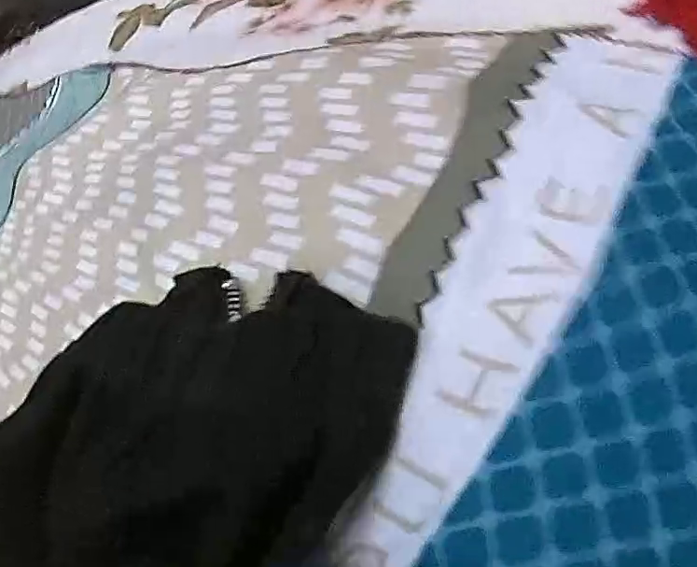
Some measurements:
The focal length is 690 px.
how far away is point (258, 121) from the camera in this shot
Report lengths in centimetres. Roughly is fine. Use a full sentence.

Point (258, 121) sits 31 cm from the camera.

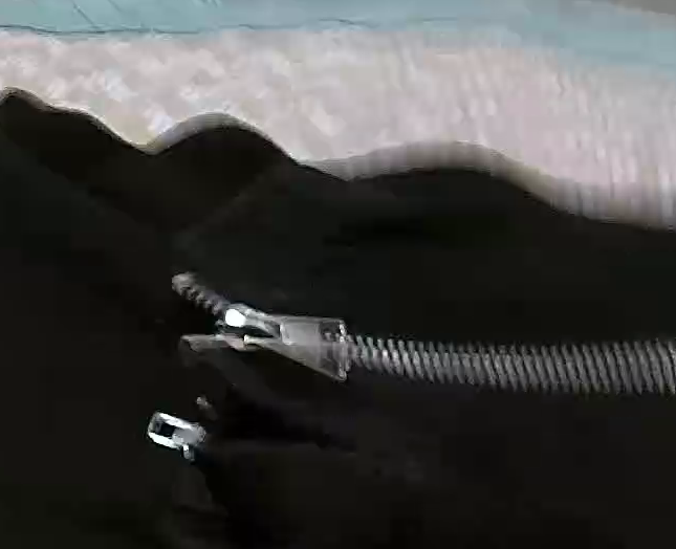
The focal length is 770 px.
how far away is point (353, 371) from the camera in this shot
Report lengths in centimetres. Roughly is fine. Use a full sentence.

Point (353, 371) sits 17 cm from the camera.

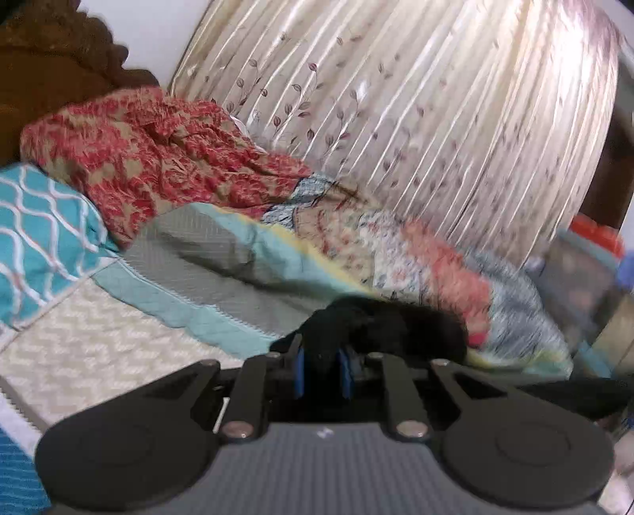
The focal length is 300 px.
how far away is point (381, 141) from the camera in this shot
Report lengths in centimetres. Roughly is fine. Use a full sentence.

Point (381, 141) sits 111 cm from the camera.

